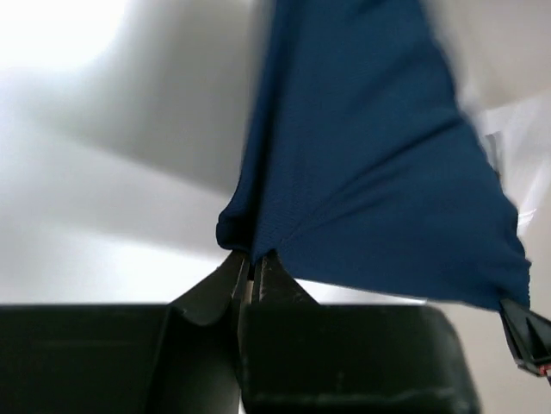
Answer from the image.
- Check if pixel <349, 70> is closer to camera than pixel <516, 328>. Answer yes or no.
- Yes
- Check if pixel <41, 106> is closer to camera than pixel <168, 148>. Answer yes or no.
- Yes
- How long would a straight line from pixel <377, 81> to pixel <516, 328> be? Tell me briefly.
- 0.373 m
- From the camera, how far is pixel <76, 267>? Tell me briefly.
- 0.366 m, roughly.
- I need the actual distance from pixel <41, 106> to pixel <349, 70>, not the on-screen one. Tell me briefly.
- About 0.297 m, straight-line.
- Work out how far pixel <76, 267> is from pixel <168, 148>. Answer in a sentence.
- It comes to 0.165 m.
